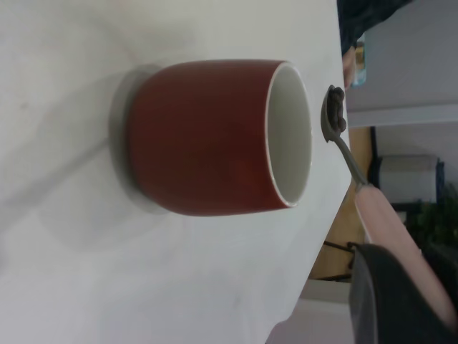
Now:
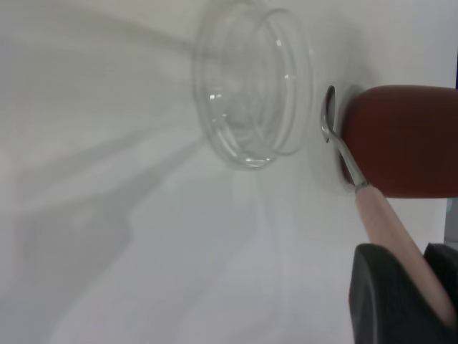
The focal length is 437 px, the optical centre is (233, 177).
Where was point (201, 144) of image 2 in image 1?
out of view
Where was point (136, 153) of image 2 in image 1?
out of view
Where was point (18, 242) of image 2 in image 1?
out of view
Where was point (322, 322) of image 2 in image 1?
out of view
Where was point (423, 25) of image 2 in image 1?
out of view
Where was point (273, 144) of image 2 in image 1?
out of view
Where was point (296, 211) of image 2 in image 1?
[66, 305]
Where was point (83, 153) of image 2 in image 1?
out of view
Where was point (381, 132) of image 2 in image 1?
[167, 151]
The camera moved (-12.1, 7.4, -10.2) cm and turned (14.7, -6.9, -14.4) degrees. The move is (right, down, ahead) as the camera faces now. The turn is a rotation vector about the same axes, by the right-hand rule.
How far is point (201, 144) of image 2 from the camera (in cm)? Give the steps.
Match in image 1: out of view, so can't triangulate
Depth ≈ 21.6 cm
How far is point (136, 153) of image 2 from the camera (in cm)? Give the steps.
Match in image 1: out of view, so can't triangulate
Depth ≈ 18.2 cm
